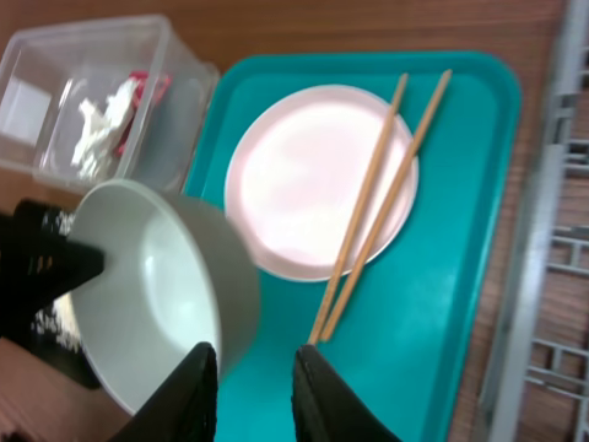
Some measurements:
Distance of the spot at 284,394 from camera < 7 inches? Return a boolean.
False

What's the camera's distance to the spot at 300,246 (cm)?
The spot at 300,246 sits about 37.7 centimeters away.

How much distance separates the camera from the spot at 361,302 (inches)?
The depth is 13.8 inches.

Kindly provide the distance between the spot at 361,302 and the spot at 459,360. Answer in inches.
3.3 inches or so.

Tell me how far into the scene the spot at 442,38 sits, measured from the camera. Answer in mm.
It's 376 millimeters away.

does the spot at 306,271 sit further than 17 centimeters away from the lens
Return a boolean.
True

